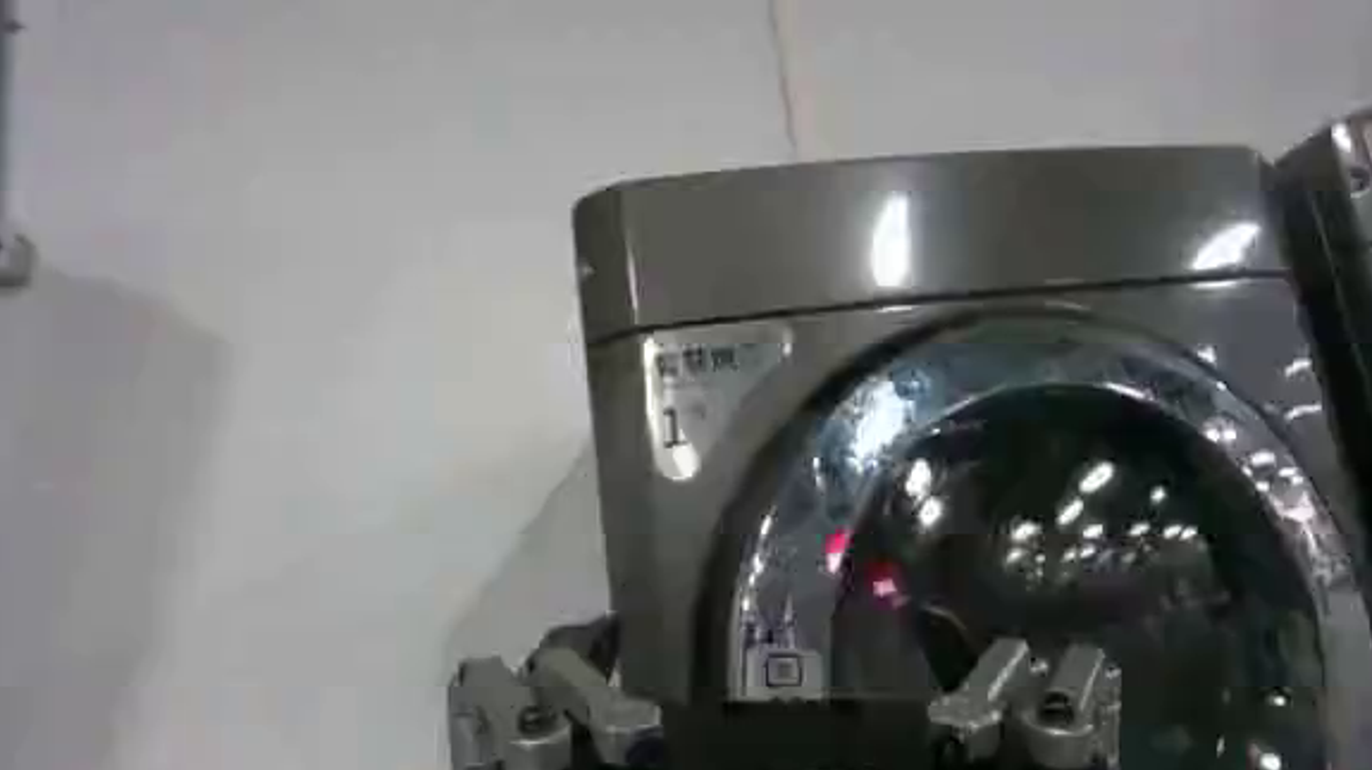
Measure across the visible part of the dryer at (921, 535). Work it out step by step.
Real size ≈ 65.6 cm
Opposite edges: (610, 562), (1347, 500)
Apparent size = sqrt((1347 - 610)^2 + (562 - 500)^2) = 740 px
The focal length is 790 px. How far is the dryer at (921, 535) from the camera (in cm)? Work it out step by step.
Distance = focal length * real size / apparent size = 790 * 65.6 / 740 = 70.0 cm
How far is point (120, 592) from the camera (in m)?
1.254
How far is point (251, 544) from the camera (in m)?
1.295
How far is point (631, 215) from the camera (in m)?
0.661
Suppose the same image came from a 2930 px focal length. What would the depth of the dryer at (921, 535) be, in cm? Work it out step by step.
Distance = focal length * real size / apparent size = 2930 * 65.6 / 740 = 259.7 cm
